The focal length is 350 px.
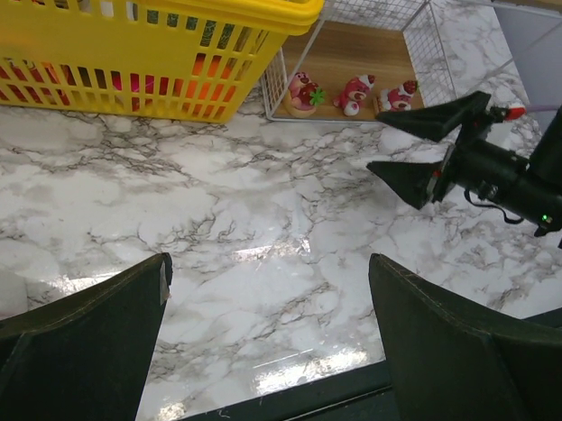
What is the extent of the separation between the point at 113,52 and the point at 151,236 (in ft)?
0.669

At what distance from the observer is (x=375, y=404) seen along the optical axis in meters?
0.459

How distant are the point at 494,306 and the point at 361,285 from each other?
25.0 centimetres

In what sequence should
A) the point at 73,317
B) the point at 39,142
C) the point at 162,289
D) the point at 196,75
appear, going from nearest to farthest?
the point at 73,317 → the point at 162,289 → the point at 196,75 → the point at 39,142

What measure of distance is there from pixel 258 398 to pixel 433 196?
318mm

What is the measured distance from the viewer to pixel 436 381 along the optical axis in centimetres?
8.4

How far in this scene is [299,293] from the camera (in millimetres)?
467

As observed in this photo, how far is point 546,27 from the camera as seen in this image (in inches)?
30.08

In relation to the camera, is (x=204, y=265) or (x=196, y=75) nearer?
(x=196, y=75)

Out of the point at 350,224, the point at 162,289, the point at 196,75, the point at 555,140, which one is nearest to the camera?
the point at 162,289

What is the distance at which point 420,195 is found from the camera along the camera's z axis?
0.421 meters

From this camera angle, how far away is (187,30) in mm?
306

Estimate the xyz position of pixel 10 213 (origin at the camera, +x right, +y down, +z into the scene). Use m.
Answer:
(-0.298, 0.003, 0.387)

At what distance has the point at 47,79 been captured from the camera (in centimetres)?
36.3

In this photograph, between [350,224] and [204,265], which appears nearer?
[204,265]

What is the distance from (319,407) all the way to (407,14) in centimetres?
72.1

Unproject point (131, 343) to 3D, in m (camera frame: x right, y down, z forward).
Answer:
(-0.048, 0.042, 0.111)

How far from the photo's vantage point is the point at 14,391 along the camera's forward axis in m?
0.064

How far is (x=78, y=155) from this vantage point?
1.403ft

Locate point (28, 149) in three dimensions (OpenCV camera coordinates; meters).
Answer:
(-0.295, -0.072, 0.412)

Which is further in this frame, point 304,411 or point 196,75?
point 304,411

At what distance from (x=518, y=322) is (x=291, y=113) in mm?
482

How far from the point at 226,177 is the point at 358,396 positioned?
0.339m
